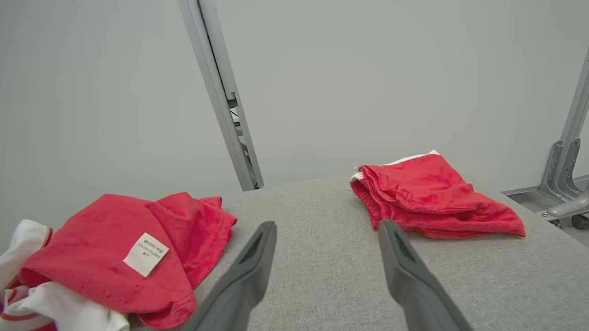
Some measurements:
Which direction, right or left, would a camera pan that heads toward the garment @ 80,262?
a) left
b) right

a)

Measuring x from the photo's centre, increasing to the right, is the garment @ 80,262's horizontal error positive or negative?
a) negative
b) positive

a)

